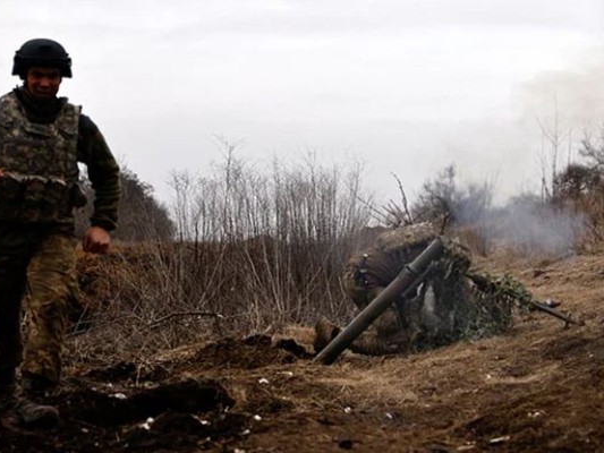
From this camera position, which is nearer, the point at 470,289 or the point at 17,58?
the point at 17,58

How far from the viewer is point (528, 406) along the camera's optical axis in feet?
14.5

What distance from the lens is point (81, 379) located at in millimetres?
6159

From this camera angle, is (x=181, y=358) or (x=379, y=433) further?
(x=181, y=358)

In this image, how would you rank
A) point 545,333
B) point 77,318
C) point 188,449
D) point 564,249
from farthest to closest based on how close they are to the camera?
1. point 564,249
2. point 77,318
3. point 545,333
4. point 188,449

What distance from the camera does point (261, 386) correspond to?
567 cm

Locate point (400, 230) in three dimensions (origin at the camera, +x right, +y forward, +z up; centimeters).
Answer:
(82, 797, -3)

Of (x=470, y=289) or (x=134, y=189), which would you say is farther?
(x=134, y=189)

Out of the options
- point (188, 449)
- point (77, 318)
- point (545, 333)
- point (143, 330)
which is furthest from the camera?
point (77, 318)

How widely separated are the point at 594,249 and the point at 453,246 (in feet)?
20.0

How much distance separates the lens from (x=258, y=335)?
7.68 meters

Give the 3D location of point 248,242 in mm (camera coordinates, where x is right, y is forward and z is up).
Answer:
(-645, 11593, -199)

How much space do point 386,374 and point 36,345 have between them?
9.42 feet

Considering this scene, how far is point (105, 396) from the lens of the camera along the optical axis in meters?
4.87

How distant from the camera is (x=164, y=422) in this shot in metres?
4.39

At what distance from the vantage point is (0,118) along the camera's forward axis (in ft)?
14.5

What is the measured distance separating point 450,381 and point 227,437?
199cm

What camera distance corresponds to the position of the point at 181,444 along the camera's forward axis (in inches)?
163

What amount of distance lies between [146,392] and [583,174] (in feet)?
56.0

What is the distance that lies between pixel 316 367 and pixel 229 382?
1.11 metres

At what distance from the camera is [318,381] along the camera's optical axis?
603cm

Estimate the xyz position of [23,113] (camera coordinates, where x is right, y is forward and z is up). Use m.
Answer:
(-1.29, 4.43, 0.52)

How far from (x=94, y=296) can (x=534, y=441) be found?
8537 millimetres
